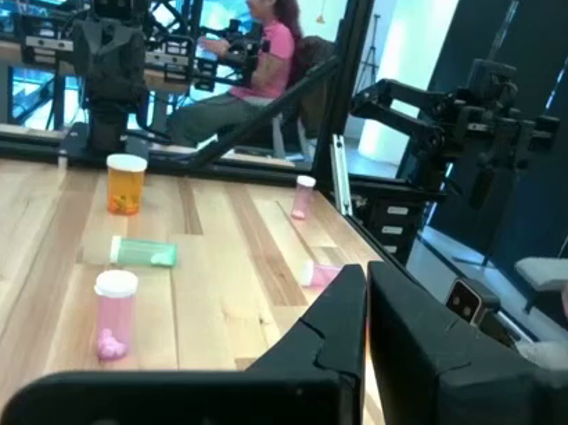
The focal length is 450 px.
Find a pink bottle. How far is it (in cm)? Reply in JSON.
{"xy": [115, 281], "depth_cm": 31.6}
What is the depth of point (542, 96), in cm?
263.1
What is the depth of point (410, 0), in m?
3.89
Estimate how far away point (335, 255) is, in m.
0.59
